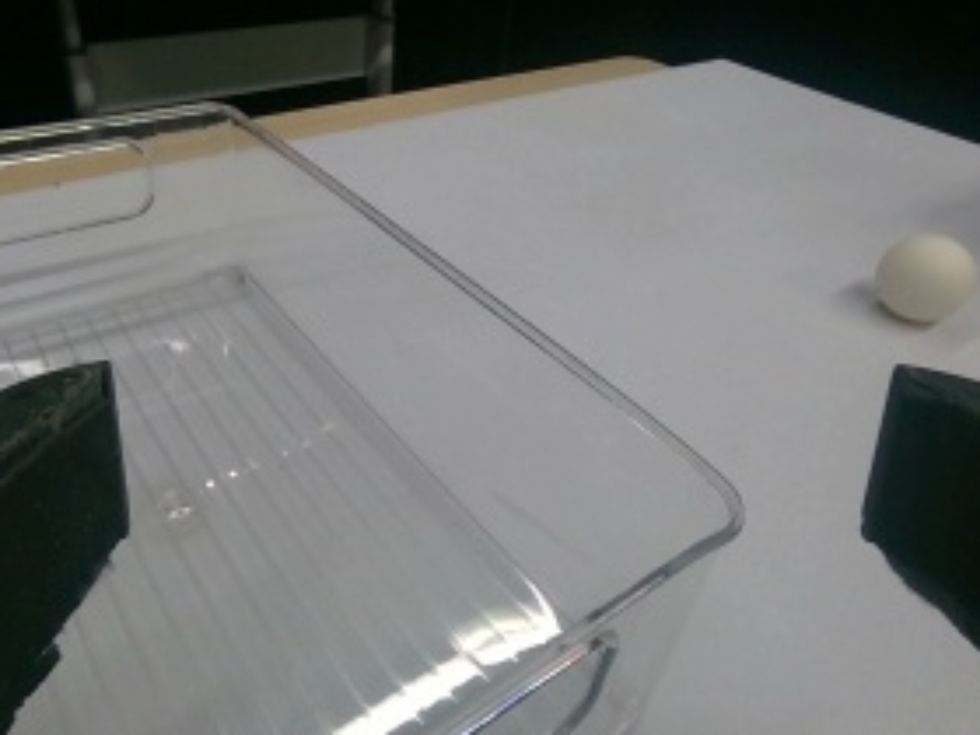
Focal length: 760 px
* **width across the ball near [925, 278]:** 4.3 centimeters
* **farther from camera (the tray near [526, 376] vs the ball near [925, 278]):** the ball
